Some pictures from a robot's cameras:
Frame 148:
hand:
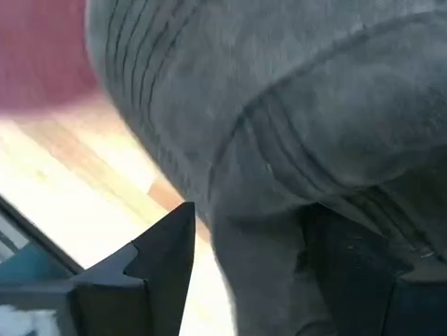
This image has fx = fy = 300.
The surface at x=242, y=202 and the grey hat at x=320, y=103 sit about 0.04 metres from each other.
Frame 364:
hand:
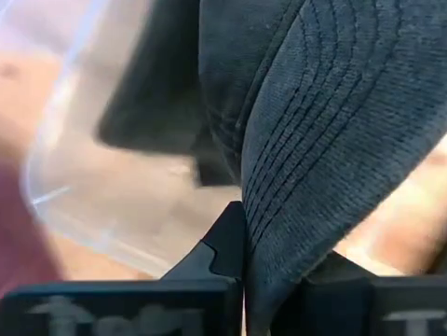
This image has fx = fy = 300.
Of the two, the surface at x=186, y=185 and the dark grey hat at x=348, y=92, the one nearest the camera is the dark grey hat at x=348, y=92.
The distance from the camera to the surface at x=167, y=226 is 0.32 metres.
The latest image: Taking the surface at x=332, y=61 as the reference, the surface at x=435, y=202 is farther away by 0.25 metres.
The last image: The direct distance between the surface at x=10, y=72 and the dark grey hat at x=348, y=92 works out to 0.33 metres.
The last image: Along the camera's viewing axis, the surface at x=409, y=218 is 0.33 metres out.
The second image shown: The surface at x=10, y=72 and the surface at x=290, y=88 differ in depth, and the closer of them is the surface at x=290, y=88.
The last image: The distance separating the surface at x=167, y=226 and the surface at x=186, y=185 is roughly 0.05 metres.
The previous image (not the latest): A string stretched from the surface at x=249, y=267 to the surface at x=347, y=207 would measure 0.04 metres.
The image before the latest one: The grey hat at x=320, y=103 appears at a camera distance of 0.08 metres.
